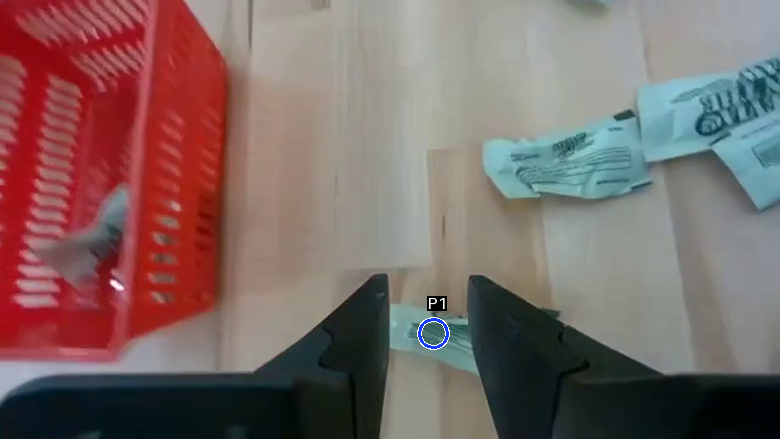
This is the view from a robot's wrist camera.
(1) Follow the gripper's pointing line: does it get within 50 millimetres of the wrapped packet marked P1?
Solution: yes
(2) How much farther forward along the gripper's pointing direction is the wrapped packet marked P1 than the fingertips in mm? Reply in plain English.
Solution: It's 32 millimetres.
